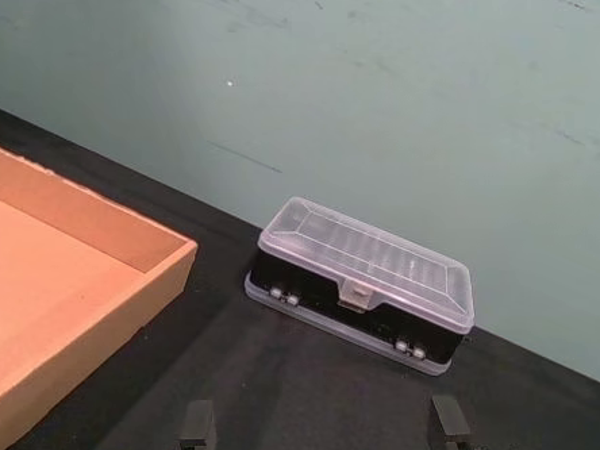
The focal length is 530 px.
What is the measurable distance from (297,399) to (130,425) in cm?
9.8

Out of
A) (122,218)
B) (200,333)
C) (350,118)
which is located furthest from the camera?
(350,118)

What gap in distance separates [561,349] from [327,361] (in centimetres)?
49.7

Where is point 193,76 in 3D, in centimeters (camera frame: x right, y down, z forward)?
(-14.9, -20.8, 74.0)

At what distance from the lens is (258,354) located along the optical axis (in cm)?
33.2

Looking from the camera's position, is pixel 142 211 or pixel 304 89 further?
pixel 304 89

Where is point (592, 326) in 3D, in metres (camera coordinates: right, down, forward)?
(0.373, 0.130, 0.688)

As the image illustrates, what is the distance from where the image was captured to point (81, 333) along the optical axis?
24.2cm

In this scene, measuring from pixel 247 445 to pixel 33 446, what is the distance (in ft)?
0.330

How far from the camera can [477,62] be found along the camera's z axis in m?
0.624

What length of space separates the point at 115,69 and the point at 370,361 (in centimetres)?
61.5

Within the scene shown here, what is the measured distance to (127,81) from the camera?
0.777m

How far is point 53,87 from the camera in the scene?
82.3 centimetres

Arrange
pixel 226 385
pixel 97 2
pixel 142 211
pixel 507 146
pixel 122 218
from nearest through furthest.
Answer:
pixel 226 385 → pixel 122 218 → pixel 142 211 → pixel 507 146 → pixel 97 2

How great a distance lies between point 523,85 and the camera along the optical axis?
2.026ft

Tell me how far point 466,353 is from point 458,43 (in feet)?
1.246

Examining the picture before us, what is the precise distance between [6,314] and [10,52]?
2.287 feet

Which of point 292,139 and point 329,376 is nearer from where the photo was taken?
point 329,376

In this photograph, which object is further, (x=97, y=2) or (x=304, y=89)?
(x=97, y=2)

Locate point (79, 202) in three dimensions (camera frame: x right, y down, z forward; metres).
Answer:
(-0.152, -0.016, 0.360)

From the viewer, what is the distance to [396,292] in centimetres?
36.0

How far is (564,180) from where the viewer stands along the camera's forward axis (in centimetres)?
63.8

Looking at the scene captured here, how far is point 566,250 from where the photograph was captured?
2.182ft
